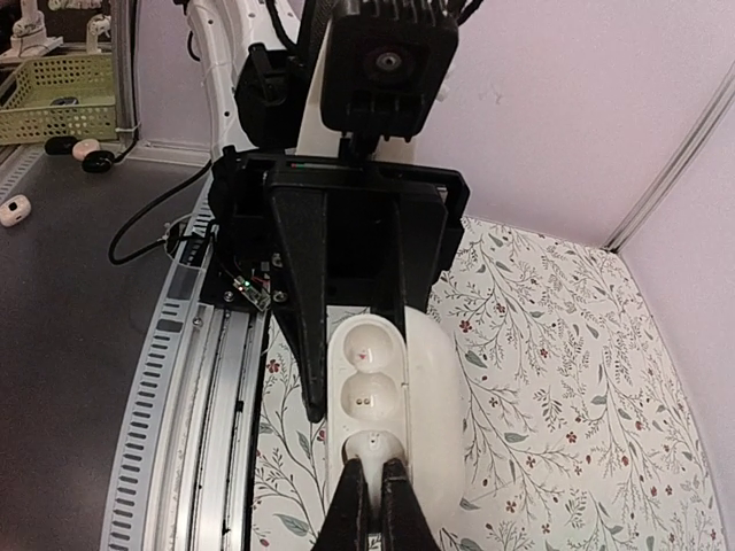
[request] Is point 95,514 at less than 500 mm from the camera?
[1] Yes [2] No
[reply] 1
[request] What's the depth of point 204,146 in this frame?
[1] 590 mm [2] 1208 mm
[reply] 1
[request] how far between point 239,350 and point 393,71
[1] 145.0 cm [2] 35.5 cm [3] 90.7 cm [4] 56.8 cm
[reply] 2
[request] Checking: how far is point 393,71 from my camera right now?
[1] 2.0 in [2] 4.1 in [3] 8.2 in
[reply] 2
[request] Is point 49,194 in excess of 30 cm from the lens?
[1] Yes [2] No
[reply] 1
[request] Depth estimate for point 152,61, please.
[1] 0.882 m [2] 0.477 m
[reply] 2
